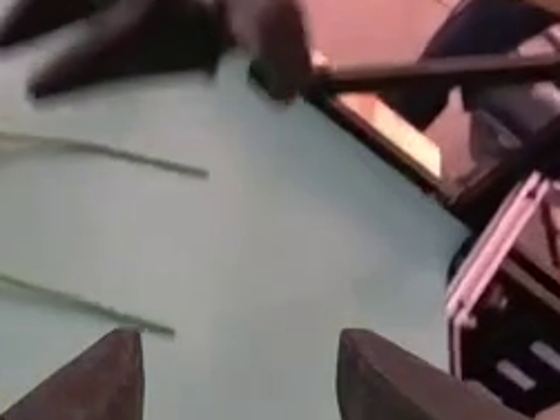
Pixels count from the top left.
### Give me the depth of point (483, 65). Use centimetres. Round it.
64 centimetres

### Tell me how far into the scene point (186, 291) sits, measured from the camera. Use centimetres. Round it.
46 centimetres

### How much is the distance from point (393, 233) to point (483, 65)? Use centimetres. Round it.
16 centimetres

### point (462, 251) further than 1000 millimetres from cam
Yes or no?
no

